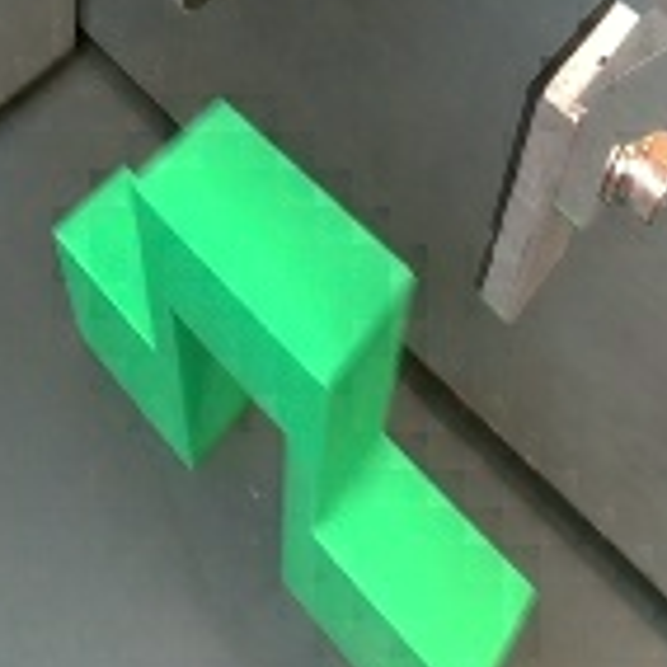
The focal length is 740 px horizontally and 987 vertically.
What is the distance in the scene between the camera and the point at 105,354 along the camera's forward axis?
255mm

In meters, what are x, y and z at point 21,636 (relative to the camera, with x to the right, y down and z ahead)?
(-0.094, 0.068, 0.222)

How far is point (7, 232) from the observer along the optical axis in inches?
11.17

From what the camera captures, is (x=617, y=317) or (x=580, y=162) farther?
(x=617, y=317)

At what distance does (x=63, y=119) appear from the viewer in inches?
12.27

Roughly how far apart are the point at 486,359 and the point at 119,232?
0.126 m

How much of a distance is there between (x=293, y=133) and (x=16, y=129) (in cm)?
12.4

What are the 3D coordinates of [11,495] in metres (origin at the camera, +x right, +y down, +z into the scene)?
(-0.106, 0.040, 0.240)

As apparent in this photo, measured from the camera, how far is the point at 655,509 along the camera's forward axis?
0.770 feet

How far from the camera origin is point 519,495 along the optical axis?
0.256 meters

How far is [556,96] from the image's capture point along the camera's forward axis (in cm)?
11.2

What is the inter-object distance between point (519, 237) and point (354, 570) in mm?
90

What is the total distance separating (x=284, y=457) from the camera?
25.4cm

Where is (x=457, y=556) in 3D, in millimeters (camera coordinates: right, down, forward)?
(32, 43, 197)

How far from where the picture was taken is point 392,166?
26.4 cm

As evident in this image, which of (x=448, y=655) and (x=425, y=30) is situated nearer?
(x=448, y=655)

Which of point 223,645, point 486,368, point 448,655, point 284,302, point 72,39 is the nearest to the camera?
point 284,302

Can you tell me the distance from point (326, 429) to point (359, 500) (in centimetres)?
4.1

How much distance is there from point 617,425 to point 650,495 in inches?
0.72

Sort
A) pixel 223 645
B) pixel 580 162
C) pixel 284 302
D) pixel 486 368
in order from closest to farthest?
pixel 580 162, pixel 284 302, pixel 223 645, pixel 486 368

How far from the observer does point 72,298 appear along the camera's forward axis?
0.252 metres

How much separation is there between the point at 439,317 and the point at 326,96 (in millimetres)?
75

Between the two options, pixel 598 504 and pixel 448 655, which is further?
pixel 598 504
